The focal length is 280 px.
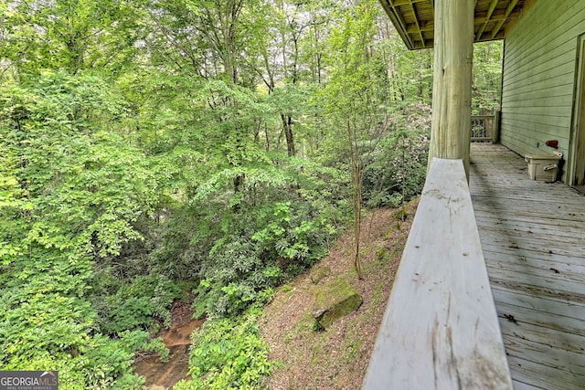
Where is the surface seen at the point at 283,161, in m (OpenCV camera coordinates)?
(-0.23, -0.90, 7.33)

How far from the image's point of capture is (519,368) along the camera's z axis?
1.29 meters

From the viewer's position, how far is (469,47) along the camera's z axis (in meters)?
2.44

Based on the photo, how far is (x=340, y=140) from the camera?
17.8ft

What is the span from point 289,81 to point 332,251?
609 centimetres

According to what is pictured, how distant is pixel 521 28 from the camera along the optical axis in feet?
19.1

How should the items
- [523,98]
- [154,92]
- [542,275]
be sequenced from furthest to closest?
[154,92], [523,98], [542,275]

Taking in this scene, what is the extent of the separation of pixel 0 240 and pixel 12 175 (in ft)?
3.53

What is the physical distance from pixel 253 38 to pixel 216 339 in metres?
8.06

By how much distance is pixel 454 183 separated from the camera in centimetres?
140

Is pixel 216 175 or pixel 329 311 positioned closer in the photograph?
pixel 329 311

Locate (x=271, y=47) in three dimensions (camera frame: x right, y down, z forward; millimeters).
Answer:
(-717, -5166, 9641)

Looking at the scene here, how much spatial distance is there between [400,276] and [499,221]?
8.97 ft

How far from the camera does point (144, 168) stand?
5895 mm

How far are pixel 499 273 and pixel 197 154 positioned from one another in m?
5.84

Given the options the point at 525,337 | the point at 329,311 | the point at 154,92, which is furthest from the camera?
the point at 154,92

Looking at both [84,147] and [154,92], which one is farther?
[154,92]

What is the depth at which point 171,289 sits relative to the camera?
7.72 meters

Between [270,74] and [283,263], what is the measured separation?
6723mm

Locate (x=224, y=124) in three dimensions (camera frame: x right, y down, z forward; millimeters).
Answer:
(-1689, -1746, 6855)

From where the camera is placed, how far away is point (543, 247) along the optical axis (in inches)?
88.7

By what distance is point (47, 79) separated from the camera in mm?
4969

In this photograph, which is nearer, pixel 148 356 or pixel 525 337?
pixel 525 337
